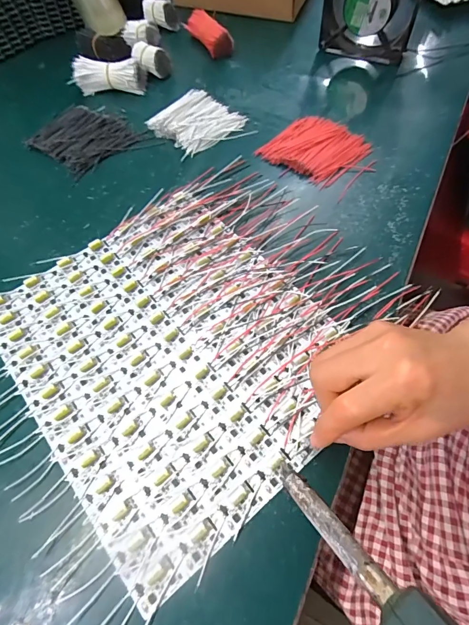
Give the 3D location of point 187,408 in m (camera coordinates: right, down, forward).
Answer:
(-0.037, 0.076, 0.291)

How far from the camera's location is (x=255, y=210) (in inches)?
15.40

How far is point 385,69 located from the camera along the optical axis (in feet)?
1.695

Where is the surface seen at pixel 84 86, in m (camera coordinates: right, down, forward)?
(-0.202, -0.305, 0.492)

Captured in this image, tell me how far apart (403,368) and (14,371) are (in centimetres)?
29.9

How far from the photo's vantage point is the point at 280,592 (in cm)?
23.2

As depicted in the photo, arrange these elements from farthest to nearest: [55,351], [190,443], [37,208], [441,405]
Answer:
[37,208], [55,351], [190,443], [441,405]

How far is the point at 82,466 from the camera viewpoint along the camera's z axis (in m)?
0.271

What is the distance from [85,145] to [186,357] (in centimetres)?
30.3

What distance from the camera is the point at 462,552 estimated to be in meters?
0.278

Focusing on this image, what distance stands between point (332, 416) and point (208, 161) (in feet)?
1.089

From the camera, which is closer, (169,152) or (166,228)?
(166,228)

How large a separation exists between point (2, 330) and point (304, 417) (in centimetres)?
27.3

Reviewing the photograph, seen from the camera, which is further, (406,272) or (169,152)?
(169,152)

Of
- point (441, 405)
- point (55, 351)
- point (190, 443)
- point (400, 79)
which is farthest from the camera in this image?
point (400, 79)

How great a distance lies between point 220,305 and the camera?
33.5cm

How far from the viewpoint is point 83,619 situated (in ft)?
0.745

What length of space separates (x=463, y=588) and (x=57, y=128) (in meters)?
0.614

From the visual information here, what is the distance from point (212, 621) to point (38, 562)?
12.0 cm

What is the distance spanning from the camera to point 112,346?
0.318 metres

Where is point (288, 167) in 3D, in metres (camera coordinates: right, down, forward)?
(0.062, -0.168, 0.424)

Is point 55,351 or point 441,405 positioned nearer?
point 441,405

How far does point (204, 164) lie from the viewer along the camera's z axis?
1.419 ft
